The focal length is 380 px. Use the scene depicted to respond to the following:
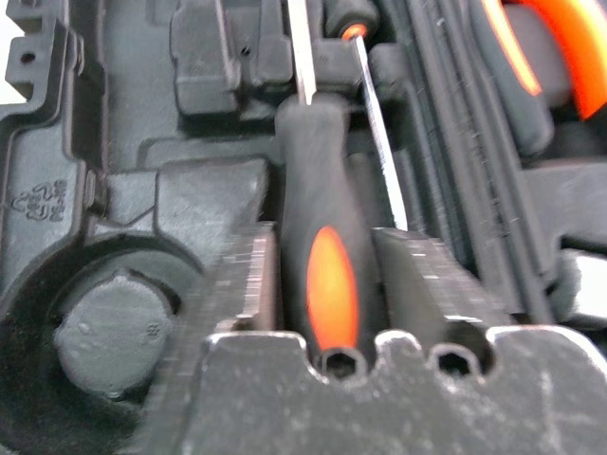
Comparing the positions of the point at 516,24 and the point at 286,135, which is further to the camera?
the point at 516,24

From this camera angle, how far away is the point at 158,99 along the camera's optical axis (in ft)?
0.471

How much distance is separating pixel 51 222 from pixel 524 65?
0.516 feet

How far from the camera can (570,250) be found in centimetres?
11.1

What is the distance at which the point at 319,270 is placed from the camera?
85 millimetres

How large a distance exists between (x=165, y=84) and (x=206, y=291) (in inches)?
4.38

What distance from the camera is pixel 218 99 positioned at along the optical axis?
5.02 inches

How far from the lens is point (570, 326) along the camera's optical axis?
0.108 meters

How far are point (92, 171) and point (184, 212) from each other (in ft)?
0.116

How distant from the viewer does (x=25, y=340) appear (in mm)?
103

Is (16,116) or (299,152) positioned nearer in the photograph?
(299,152)

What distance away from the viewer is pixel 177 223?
4.31 inches

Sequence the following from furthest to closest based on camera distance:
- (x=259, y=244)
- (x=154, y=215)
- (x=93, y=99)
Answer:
(x=93, y=99) → (x=154, y=215) → (x=259, y=244)

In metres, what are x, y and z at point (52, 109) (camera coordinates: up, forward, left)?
(0.037, 0.118, 0.078)

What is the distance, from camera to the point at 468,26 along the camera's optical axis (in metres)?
0.132

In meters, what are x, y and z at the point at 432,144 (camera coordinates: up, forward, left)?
(0.026, 0.120, -0.043)

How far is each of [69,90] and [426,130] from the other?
119 millimetres

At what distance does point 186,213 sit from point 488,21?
124 mm

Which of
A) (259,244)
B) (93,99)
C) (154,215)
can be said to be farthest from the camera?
(93,99)

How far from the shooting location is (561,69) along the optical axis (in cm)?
13.7

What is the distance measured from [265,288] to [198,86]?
0.288 ft

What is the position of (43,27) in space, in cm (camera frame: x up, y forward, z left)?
(6.6, 12.4, 8.6)
